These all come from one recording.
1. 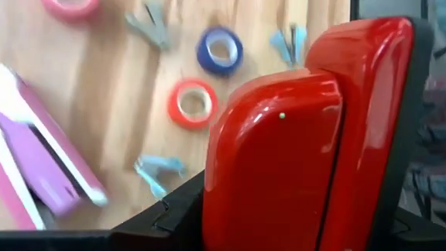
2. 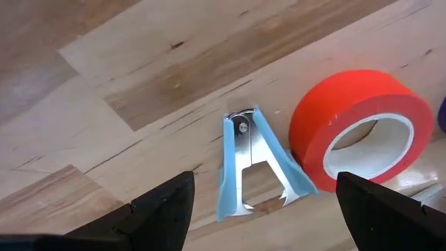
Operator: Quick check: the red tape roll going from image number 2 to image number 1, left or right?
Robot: left
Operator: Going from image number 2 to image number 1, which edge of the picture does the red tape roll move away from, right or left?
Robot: right
